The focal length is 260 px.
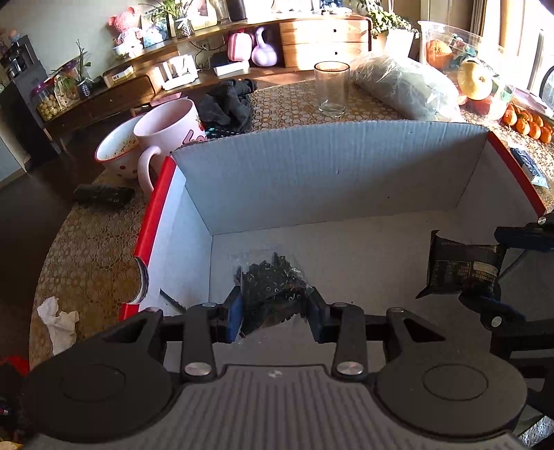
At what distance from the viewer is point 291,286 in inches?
5.57

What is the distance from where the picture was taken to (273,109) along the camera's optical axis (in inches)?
15.93

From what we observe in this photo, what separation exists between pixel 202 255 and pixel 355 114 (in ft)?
1.032

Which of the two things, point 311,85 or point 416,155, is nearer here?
point 416,155

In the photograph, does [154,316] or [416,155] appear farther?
[416,155]

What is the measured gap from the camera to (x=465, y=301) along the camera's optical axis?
137 millimetres

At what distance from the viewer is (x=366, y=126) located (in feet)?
0.558

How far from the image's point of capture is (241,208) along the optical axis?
9.20 inches

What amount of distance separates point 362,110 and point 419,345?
39.6 cm

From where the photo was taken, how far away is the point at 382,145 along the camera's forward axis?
0.182 meters

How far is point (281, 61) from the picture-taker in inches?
51.51

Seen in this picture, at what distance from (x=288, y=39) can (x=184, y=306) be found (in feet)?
4.923

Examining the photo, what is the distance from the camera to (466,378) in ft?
0.149

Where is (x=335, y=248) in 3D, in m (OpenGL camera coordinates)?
(0.057, -0.016, -0.236)

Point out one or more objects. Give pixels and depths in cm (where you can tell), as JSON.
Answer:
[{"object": "crumpled white tissue", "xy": [57, 320]}, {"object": "clear drinking glass", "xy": [331, 88]}, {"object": "patterned tablecloth", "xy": [87, 249], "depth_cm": 28.7}, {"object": "black remote", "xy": [102, 196], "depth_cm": 32.4}, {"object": "pink mug", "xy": [166, 128]}]

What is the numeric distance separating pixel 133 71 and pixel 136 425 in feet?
6.242

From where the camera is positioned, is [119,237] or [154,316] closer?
[154,316]

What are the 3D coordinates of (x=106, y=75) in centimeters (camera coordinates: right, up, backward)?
(-110.8, 102.0, -121.4)
